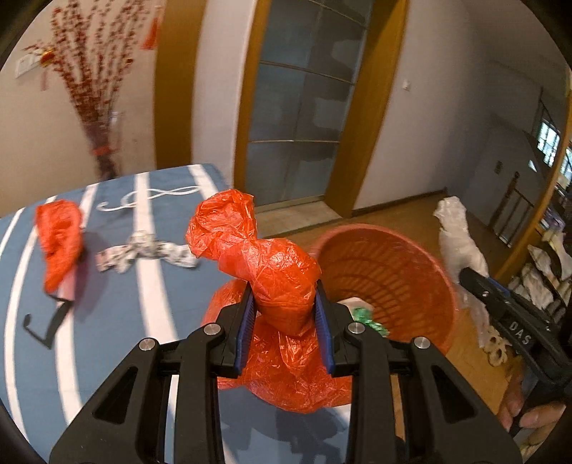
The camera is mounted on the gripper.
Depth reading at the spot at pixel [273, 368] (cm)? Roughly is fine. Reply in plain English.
It's roughly 10 cm from the lens.
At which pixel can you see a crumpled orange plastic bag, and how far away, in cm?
[275, 264], 10 cm
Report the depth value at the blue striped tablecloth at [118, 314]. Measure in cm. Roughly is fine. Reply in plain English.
I'd estimate 17 cm.
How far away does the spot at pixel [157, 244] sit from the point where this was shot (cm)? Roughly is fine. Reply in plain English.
About 25 cm.
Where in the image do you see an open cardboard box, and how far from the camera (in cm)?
No open cardboard box in view, so I can't say.
